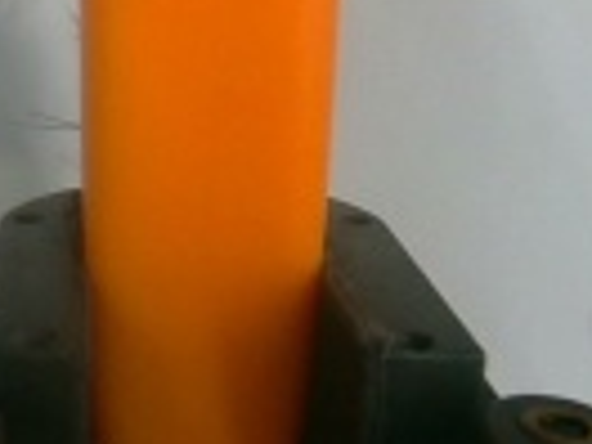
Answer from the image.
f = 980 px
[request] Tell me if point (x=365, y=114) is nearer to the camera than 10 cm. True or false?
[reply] False
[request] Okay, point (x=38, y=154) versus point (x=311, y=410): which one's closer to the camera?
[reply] point (x=311, y=410)
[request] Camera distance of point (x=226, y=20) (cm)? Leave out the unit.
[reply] 8.1
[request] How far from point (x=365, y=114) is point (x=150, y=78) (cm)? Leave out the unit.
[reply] 14.2
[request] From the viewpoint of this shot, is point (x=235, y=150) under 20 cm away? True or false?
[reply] True
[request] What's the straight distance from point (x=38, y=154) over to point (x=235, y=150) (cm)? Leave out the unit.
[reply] 11.7
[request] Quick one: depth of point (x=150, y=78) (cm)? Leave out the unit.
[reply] 8.1
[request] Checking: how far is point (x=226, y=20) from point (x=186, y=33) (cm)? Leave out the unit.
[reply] 0.3
